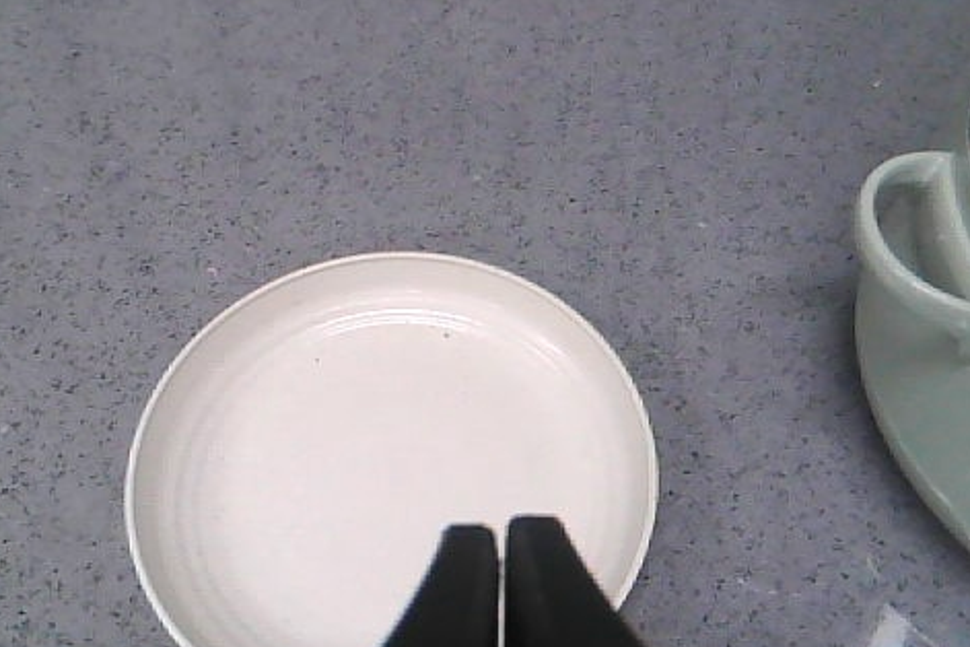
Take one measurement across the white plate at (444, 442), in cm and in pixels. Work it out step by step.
True size ~ 19.4 cm
Opposite edges: (137, 560), (628, 373)
Size in the image = sqrt((628 - 137)**2 + (560 - 373)**2) = 525 px
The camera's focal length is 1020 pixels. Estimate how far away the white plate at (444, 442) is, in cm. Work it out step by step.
Depth = focal length * true size / size in the image = 1020 * 19.4 / 525 = 37.7 cm
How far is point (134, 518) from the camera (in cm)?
36.5
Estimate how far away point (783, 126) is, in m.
0.530
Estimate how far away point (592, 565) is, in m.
0.373
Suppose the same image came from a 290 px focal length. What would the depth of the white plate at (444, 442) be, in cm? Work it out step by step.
Depth = focal length * true size / size in the image = 290 * 19.4 / 525 = 10.7 cm
